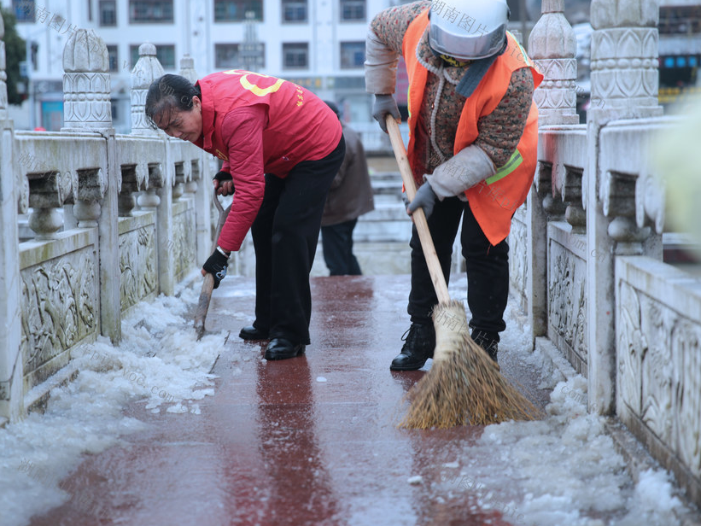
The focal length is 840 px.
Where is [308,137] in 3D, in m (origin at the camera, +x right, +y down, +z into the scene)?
(-0.22, -0.65, 4.34)

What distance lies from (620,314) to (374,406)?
1.12 meters

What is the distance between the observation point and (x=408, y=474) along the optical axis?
2.77 m

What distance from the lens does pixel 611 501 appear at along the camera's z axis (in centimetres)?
242

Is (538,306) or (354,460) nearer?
(354,460)

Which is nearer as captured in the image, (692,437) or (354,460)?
(692,437)

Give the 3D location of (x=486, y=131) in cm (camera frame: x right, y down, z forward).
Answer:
(57, -55, 358)

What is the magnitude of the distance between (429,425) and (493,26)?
1591 millimetres

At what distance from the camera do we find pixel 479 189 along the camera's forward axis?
376 cm

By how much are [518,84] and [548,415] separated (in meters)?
1.35

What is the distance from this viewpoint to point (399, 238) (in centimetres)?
1251

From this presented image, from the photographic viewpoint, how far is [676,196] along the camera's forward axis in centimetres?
156

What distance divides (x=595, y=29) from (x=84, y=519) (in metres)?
2.38

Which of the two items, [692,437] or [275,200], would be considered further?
[275,200]

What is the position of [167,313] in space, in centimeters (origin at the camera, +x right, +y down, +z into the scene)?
(-122, 34, 561)

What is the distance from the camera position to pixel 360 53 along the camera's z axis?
40.7 metres

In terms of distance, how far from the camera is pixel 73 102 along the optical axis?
4.81 m

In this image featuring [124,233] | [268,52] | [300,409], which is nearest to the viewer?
[300,409]

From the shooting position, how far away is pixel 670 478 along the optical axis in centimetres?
239

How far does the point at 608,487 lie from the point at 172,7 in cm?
4214

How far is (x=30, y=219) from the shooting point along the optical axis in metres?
3.79

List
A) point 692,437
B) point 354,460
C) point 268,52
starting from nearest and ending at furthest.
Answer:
point 692,437 < point 354,460 < point 268,52

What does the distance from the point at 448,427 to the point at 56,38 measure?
37766mm
